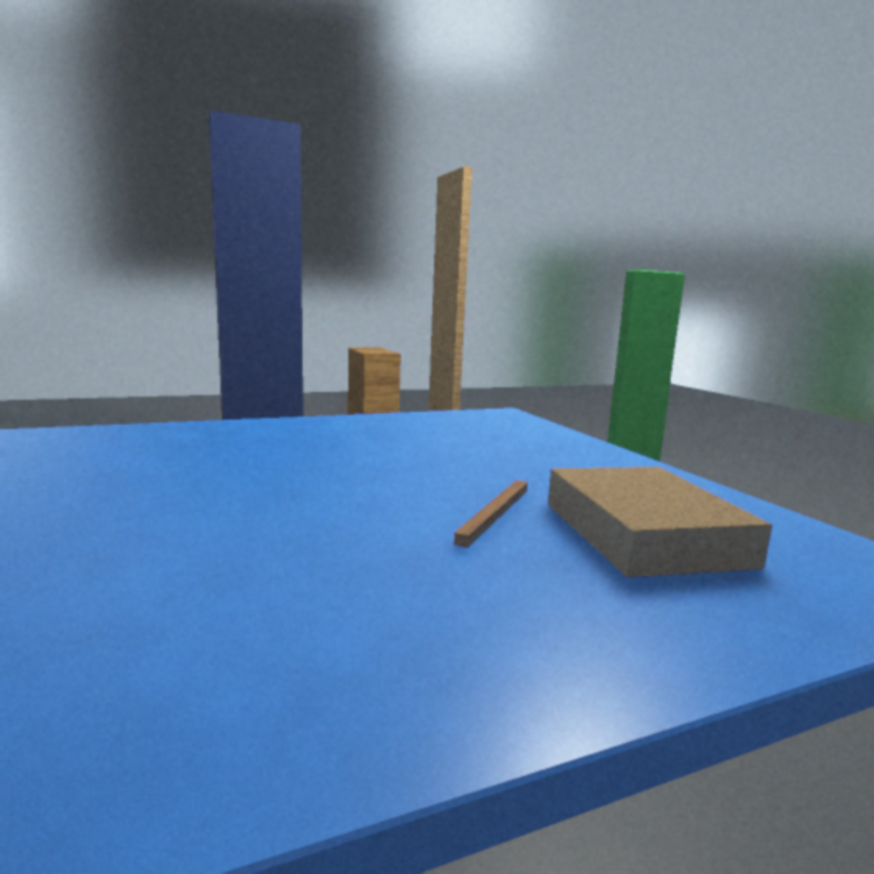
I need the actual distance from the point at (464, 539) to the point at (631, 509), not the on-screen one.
13cm

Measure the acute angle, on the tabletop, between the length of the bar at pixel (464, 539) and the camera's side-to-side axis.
65 degrees

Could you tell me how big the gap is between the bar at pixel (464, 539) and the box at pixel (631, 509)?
3cm

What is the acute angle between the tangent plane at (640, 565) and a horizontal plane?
90 degrees

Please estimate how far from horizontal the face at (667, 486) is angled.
0 degrees

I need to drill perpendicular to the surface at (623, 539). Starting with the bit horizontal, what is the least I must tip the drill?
0 degrees

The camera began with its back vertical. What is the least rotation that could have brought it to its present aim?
14 degrees

